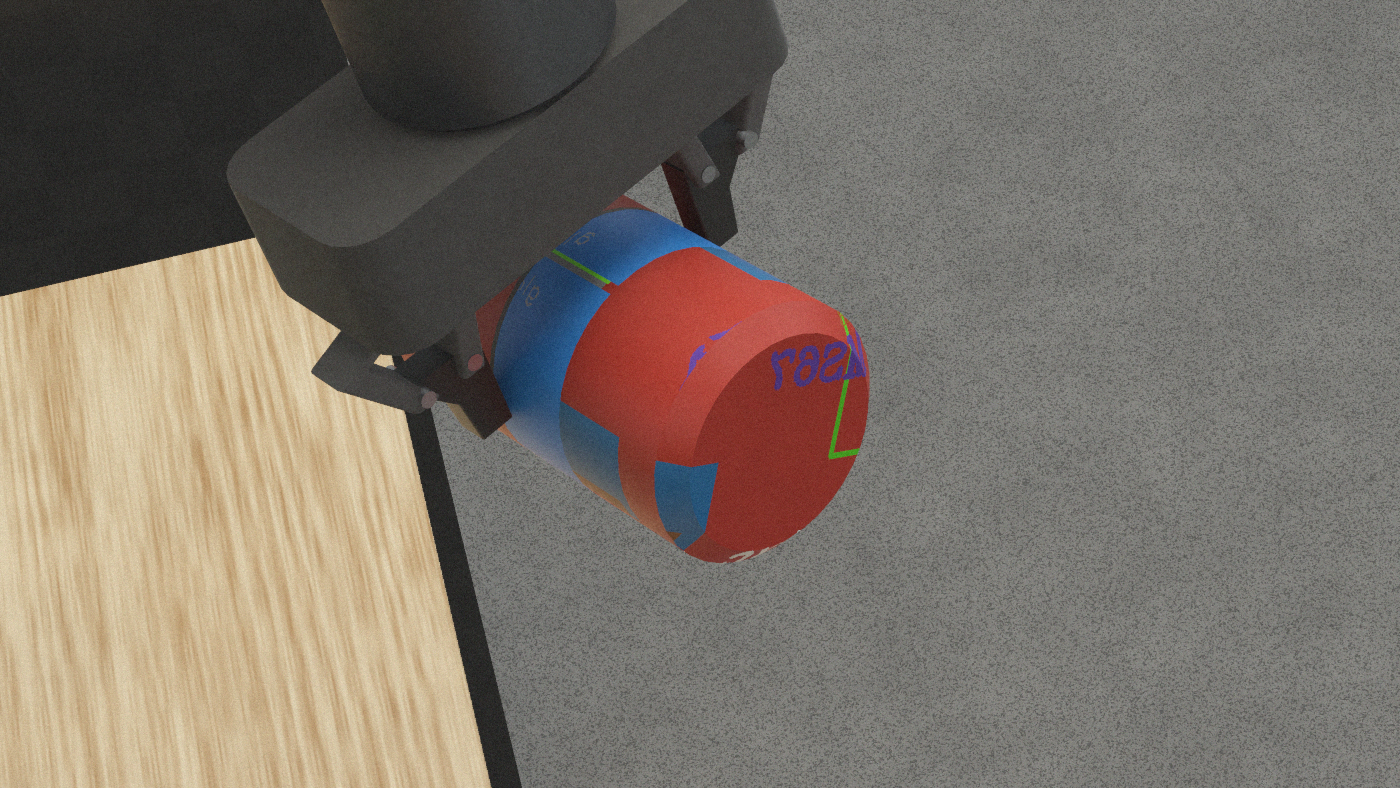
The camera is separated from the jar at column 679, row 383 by 71.2 cm.
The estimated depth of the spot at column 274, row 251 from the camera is 71.1 cm.
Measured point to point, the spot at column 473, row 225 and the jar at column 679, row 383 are 6.2 cm apart.
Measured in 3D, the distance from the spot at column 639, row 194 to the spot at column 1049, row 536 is 41.8 cm.
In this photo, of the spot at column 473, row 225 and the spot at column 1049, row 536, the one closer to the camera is the spot at column 473, row 225.
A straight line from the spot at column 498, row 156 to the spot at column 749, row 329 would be 7.5 cm long.
